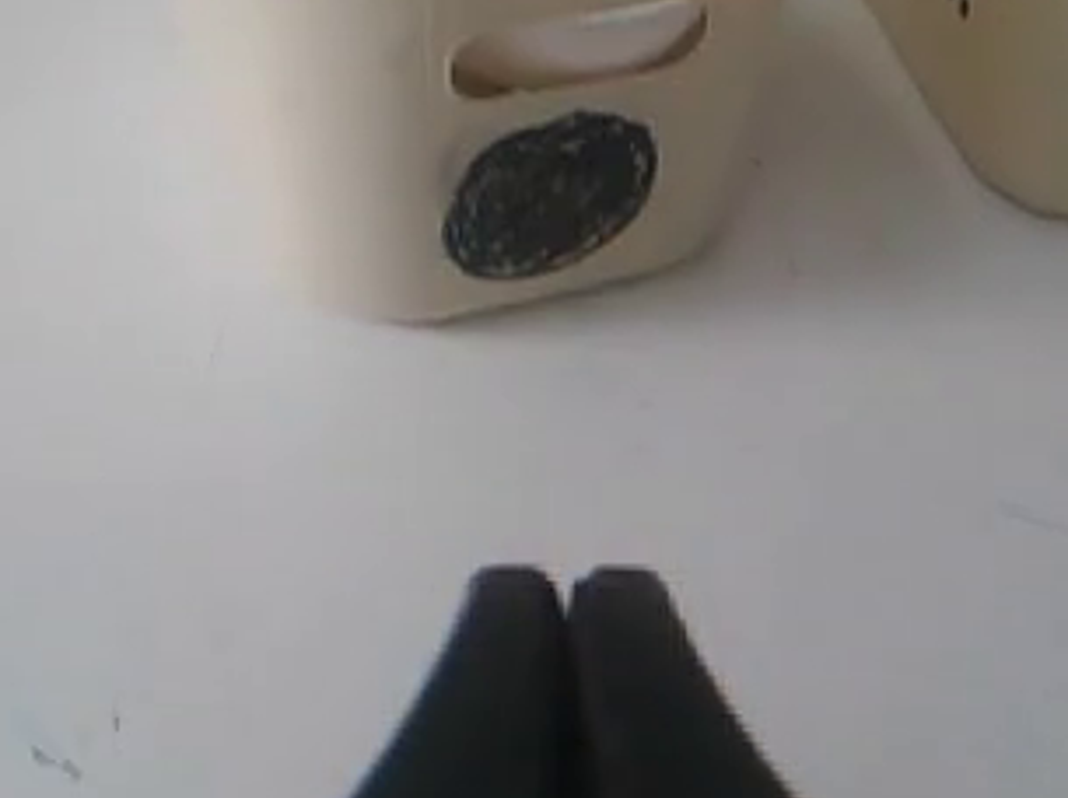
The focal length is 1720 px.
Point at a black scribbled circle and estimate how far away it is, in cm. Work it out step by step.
Location: (558, 187)
Edge pixels: (443, 232), (655, 161)
Apparent size = sqrt((655 - 443)**2 + (232 - 161)**2) = 224 px
Actual size ~ 6.8 cm
Distance = focal length * actual size / apparent size = 1720 * 6.8 / 224 = 52.2 cm
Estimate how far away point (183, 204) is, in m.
0.584
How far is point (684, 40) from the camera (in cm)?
49.4
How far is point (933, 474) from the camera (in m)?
0.504
